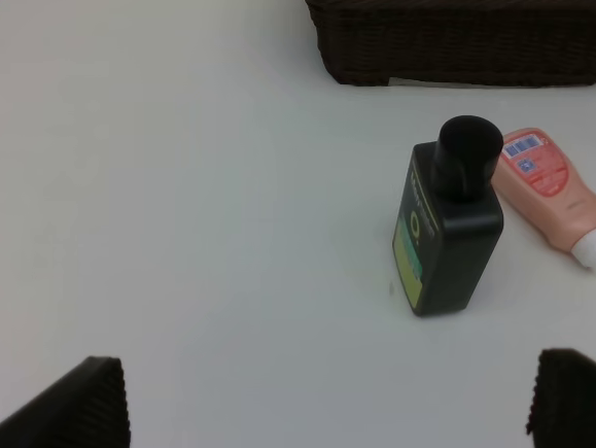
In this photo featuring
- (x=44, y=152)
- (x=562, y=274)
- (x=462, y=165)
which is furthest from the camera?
(x=44, y=152)

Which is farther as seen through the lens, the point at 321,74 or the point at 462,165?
the point at 321,74

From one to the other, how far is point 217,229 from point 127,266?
6.6cm

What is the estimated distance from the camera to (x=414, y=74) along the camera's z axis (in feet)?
1.694

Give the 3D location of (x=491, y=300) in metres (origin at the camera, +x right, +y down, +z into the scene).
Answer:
(0.128, 0.050, 0.412)

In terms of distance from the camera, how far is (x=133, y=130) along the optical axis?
498 mm

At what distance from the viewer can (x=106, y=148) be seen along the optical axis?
0.486 meters

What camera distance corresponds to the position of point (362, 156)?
1.594 ft

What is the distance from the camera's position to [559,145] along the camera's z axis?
0.494 m

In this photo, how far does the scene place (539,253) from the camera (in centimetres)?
43.4

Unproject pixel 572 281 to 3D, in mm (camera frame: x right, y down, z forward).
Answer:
(186, 39, 421)

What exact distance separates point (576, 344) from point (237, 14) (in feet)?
1.334

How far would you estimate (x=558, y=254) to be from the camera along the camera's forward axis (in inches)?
17.07

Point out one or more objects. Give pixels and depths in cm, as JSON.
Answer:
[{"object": "bottle", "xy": [446, 229], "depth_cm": 32.8}]

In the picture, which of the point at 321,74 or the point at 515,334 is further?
the point at 321,74

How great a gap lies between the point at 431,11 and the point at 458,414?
0.280m

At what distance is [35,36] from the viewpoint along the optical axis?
56.3 centimetres

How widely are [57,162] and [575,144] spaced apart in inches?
15.85
